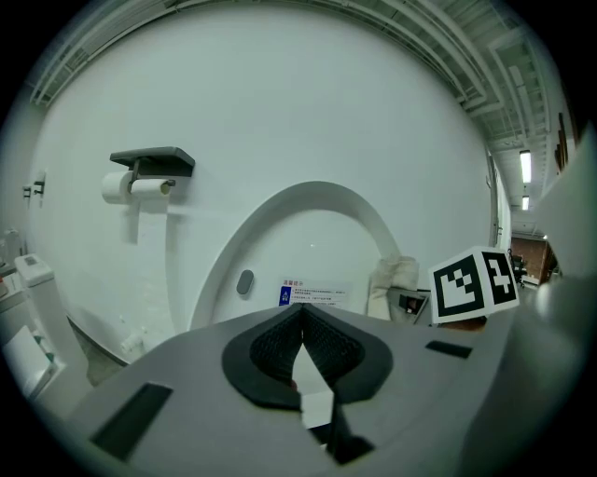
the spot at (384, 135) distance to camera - 407mm.
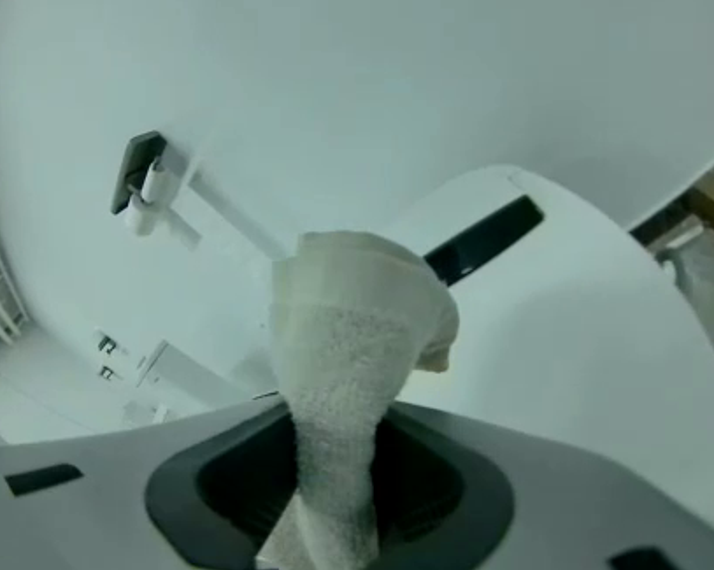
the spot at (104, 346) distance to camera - 1503mm.
